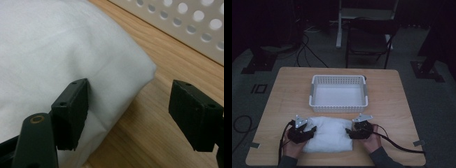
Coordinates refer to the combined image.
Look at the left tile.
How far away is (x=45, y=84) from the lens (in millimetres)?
111

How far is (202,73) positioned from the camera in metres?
0.143

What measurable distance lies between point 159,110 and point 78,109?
7.7 centimetres

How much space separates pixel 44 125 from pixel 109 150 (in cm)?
7.2

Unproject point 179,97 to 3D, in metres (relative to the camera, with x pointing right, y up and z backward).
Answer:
(0.039, -0.007, -0.087)

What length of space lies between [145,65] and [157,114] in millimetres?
47

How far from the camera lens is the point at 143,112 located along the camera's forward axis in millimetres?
131

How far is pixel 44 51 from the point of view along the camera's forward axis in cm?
13.4

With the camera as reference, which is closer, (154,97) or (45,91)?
(45,91)

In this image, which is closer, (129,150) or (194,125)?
(194,125)

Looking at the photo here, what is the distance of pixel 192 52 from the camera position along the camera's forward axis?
6.02 inches

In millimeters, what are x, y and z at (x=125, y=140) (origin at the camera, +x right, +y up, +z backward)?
(11, -45, -122)

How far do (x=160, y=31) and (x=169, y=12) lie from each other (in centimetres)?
2.6

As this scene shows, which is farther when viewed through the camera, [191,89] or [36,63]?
[36,63]

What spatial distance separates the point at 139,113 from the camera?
13.1 cm

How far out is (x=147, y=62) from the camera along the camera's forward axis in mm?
110

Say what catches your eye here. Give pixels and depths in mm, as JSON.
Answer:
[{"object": "cloth", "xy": [36, 52], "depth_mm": 135}]

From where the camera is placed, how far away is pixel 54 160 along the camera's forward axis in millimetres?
47
